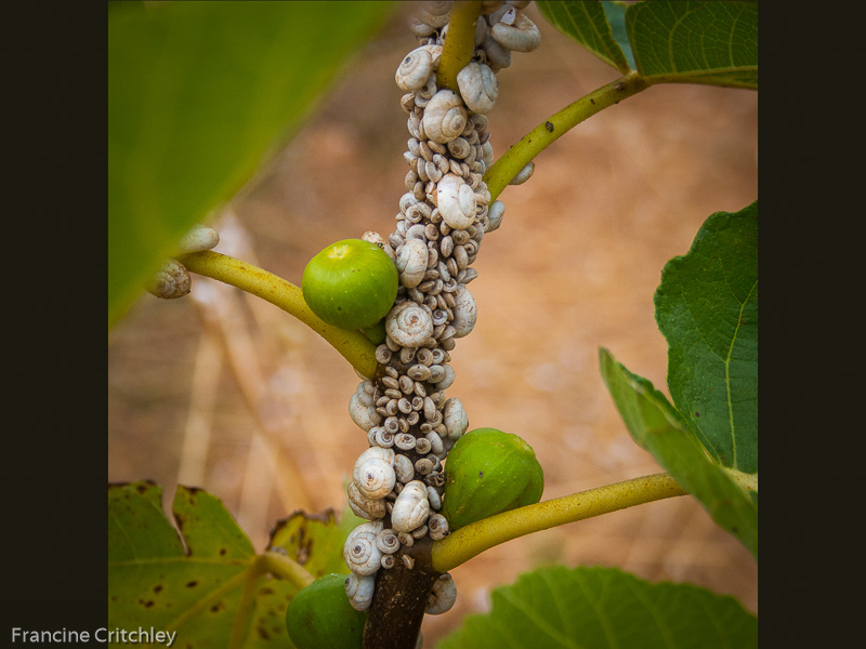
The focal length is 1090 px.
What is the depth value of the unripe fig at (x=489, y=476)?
29.3 cm

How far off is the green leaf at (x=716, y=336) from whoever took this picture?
31.5 cm

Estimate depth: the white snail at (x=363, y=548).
30.0 cm

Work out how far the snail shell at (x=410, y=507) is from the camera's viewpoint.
29.3 cm

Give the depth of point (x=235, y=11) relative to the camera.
18.7 cm

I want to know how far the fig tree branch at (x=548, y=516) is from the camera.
28.2 cm

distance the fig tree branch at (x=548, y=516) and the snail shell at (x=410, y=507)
3.7 cm

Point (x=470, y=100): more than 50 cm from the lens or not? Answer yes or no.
no

